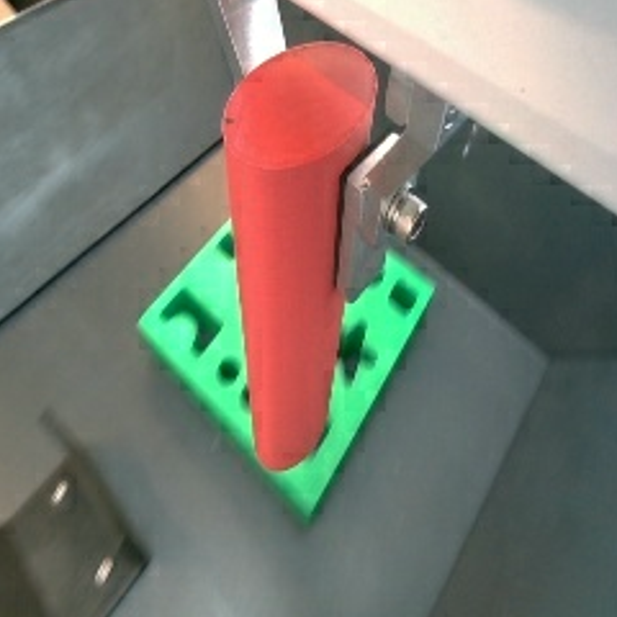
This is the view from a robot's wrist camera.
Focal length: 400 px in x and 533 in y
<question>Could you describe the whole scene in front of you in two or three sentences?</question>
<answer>A metal gripper is holding a long red rod with a rounded cross-section above a bright green board that has holes of various shapes cut into it. The board rests on a dark grey surface with dark grey walls around it. In the lower left corner there is a dark bracket-like part with two screws.</answer>
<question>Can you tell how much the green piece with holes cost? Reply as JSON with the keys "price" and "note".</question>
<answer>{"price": null, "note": "The price can't be told from the photo."}</answer>
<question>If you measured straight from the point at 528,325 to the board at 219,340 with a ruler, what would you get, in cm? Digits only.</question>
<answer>35.6</answer>
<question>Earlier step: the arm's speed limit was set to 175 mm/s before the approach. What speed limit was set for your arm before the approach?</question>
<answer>The speed limit was set to 175 mm/s.</answer>
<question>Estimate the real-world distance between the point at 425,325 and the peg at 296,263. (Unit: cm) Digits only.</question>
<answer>38.8</answer>
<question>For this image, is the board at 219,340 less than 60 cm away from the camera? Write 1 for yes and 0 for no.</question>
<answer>1</answer>
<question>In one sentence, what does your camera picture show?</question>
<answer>It shows a red rod held by metal gripper fingers over a green board with shaped cut-outs on a dark grey surface.</answer>
